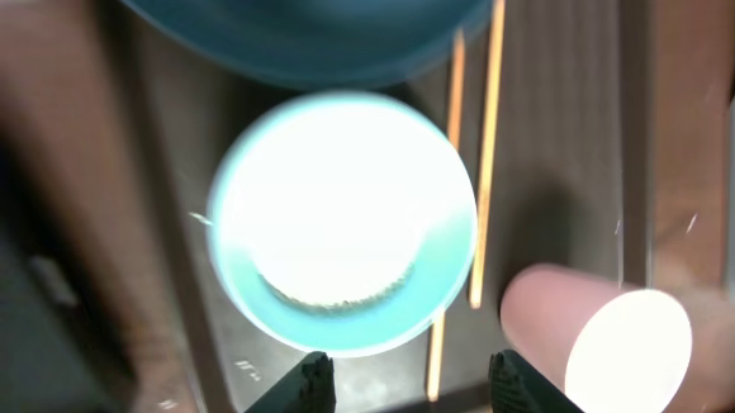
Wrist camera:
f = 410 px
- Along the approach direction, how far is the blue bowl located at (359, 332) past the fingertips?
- Approx. 9.5 cm.
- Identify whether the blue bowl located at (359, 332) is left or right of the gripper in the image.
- Left.
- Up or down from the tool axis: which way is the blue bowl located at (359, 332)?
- Down.
